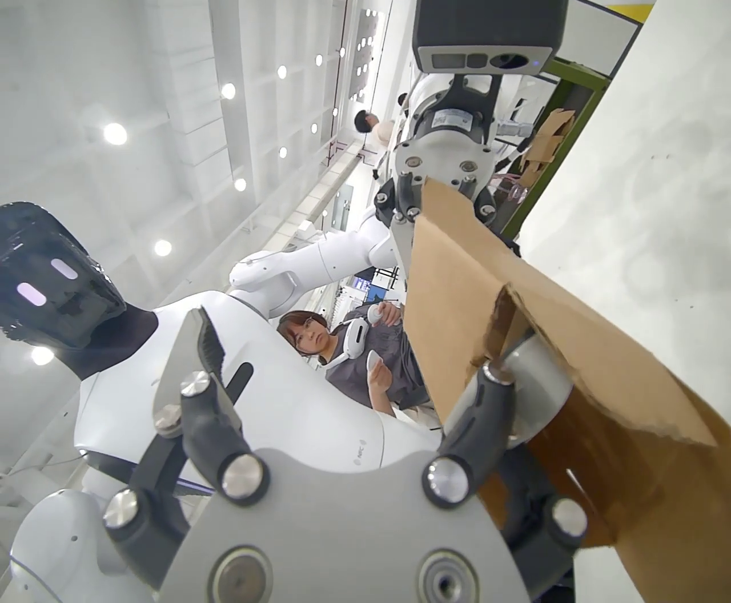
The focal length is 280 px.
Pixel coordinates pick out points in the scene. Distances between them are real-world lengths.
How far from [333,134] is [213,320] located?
27.900 feet

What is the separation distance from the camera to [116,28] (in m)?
3.010

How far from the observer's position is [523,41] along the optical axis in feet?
0.351

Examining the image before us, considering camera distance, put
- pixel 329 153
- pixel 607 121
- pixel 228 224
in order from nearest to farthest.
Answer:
pixel 607 121, pixel 228 224, pixel 329 153

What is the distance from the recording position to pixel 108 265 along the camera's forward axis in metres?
3.962

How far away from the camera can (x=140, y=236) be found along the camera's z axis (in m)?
4.227

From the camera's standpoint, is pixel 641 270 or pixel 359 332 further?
pixel 359 332

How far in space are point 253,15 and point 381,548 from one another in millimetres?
6679

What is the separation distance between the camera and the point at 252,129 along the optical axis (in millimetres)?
5343

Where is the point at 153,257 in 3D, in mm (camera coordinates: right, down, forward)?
(-3463, -531, 4519)

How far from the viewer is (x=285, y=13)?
483.7cm

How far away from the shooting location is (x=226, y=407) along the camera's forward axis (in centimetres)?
7.8

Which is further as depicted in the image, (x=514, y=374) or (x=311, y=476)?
(x=514, y=374)

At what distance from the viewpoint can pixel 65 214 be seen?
3.346 meters

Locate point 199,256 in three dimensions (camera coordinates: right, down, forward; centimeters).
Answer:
(-309.8, -63.6, 528.6)

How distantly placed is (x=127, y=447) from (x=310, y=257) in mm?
410

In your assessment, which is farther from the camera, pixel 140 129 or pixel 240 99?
pixel 240 99

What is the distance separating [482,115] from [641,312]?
0.804 ft

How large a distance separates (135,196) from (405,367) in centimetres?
506.3

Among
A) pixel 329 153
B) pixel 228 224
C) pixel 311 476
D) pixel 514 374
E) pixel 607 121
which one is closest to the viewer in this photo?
pixel 311 476

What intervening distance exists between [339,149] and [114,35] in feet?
17.728

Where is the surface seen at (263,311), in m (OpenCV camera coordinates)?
(-0.186, 0.045, 0.541)

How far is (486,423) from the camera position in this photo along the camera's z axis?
6.8 cm
